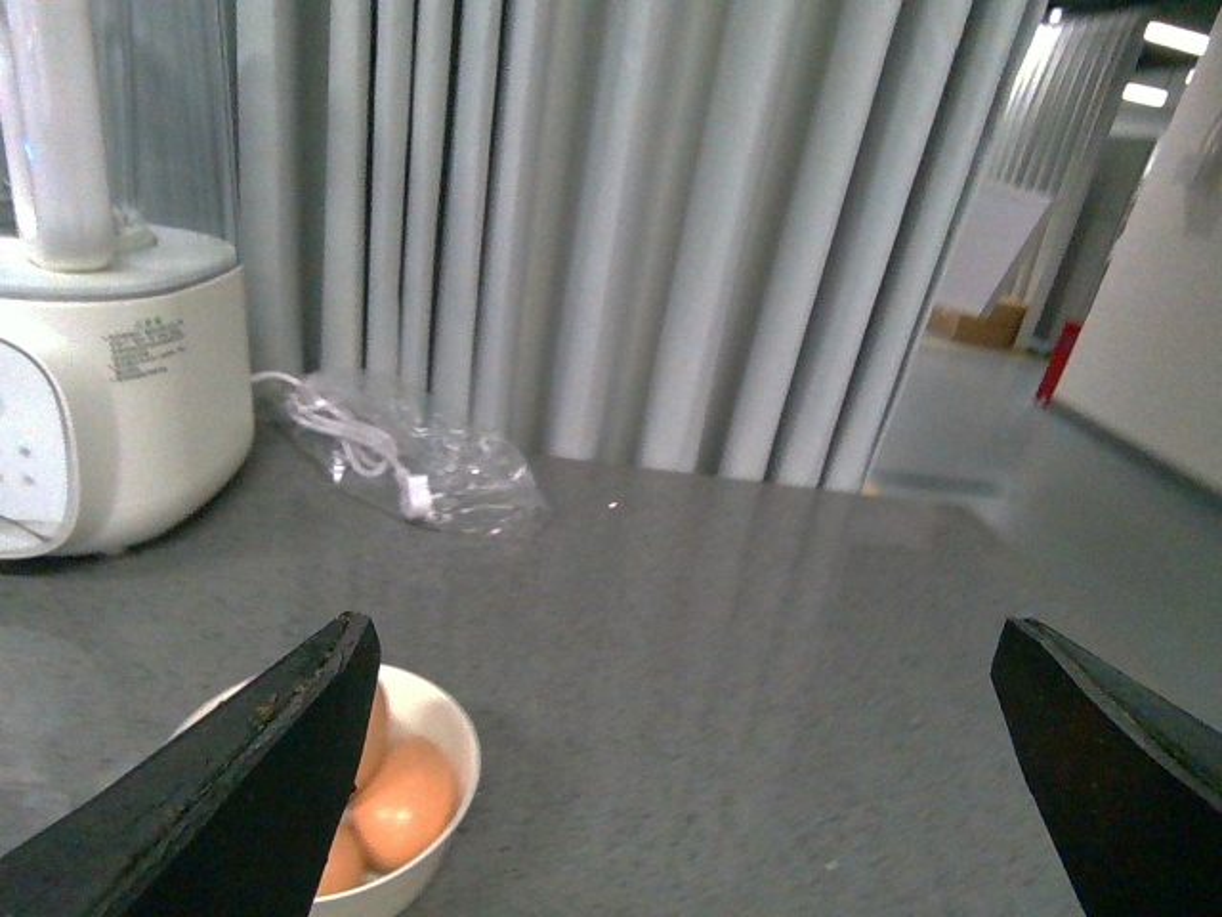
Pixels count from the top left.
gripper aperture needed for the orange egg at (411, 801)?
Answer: About 3.3 centimeters.
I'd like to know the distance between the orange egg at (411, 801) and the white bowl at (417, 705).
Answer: About 5.4 centimeters.
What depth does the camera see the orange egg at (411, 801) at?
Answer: About 29.3 centimeters.
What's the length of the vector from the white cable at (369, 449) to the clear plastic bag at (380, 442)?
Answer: About 1.2 centimeters.
